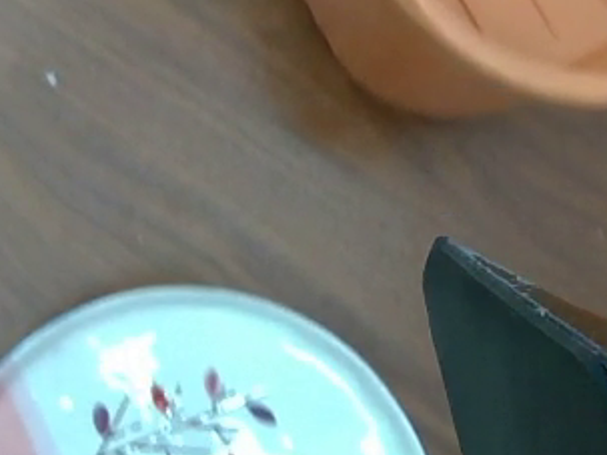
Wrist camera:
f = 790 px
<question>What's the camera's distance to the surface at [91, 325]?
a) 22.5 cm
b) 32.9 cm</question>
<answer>b)</answer>
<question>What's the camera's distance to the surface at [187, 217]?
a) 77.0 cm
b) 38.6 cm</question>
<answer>b)</answer>
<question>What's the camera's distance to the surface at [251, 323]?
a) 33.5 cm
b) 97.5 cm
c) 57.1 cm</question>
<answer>a)</answer>
